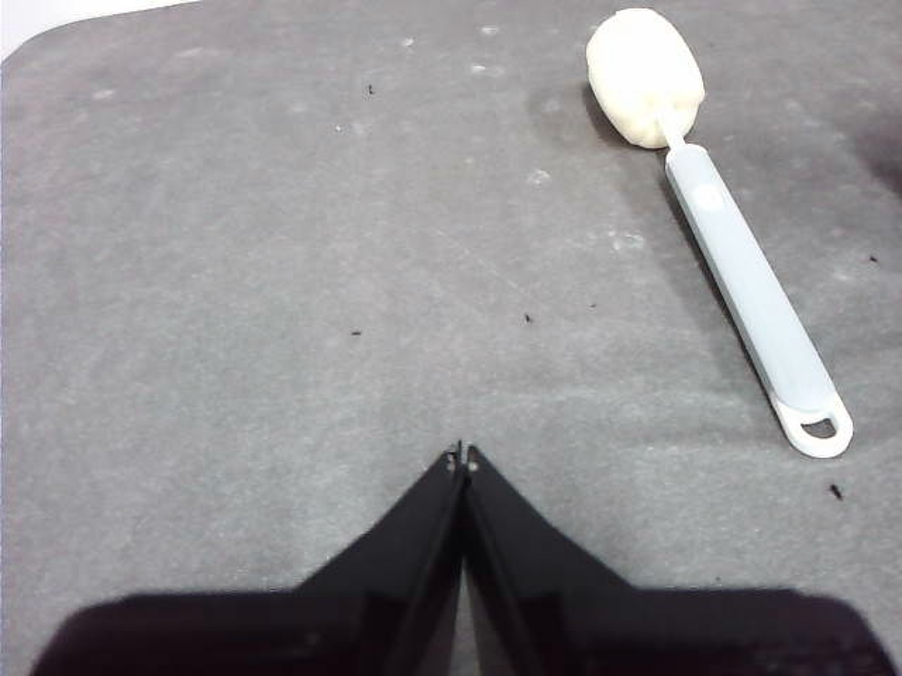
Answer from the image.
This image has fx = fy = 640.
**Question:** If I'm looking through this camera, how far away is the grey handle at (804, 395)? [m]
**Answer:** Its depth is about 0.209 m.

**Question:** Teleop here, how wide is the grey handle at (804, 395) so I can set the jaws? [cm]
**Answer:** Around 1.9 cm, I'd say.

